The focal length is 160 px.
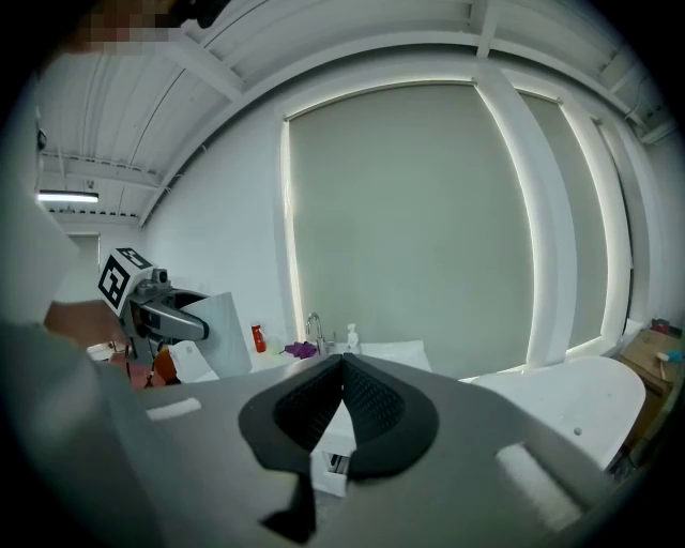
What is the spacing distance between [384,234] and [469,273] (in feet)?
1.683

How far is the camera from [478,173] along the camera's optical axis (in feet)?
2.233

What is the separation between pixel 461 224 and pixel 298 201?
101.1 centimetres

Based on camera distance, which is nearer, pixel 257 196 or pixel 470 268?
pixel 470 268

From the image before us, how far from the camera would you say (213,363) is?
0.569 ft

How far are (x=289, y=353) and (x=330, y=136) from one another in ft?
4.668

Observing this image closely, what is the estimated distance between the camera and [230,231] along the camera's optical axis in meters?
1.002

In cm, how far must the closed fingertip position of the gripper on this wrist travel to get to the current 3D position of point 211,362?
20.4

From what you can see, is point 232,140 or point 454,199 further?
point 232,140

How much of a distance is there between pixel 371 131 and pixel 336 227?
697mm

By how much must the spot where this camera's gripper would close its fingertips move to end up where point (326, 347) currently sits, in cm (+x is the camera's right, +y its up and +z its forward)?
(-8.0, -33.2, 69.5)

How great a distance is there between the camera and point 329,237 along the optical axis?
38.06 inches

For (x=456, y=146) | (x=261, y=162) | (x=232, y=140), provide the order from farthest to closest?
(x=232, y=140), (x=261, y=162), (x=456, y=146)

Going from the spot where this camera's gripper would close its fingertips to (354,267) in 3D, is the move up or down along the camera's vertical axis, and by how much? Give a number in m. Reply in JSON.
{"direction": "up", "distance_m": 0.092}

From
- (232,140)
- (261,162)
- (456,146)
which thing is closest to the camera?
(456,146)

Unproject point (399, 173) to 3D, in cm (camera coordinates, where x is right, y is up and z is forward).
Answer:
(32.5, 57.9, 82.2)

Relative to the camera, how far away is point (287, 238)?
1011 mm

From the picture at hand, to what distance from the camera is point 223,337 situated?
0.174 m

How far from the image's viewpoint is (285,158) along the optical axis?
1.007 meters

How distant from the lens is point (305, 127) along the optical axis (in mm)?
979

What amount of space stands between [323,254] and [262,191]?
1.876 ft

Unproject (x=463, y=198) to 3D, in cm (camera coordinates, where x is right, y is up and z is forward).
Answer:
(66.5, 41.7, 72.6)

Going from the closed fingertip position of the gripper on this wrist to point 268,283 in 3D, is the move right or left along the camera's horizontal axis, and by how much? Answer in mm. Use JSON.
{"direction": "left", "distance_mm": 446}

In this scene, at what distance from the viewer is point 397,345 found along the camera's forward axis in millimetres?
741

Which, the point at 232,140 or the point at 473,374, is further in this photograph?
the point at 232,140

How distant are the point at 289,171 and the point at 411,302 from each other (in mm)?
1196

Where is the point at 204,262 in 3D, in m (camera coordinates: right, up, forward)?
(-1.176, 0.094, 1.125)
